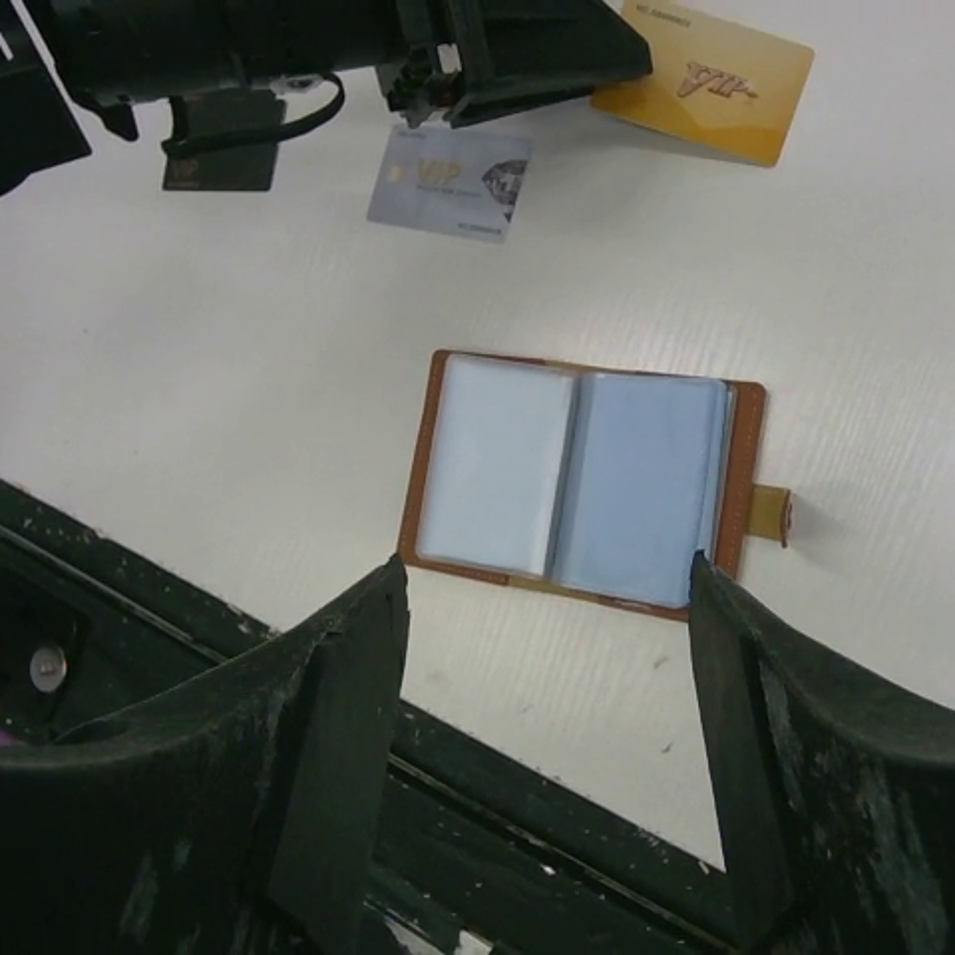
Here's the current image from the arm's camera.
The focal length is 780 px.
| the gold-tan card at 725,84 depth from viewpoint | 34.6 cm. |
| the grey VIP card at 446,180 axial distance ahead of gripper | 29.0 cm. |
